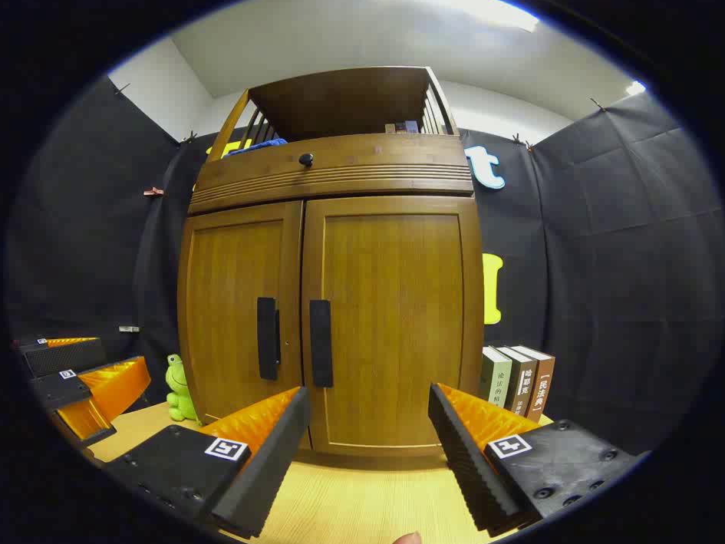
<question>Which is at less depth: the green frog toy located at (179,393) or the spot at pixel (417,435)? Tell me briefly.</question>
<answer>The spot at pixel (417,435) sits closer.</answer>
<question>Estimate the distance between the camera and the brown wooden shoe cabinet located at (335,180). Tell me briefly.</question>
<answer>Somewhere near 16.1 in.</answer>
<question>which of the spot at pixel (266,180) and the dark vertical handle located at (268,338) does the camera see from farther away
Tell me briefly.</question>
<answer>It's the spot at pixel (266,180).</answer>
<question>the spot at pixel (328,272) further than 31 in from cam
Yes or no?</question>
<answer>No.</answer>
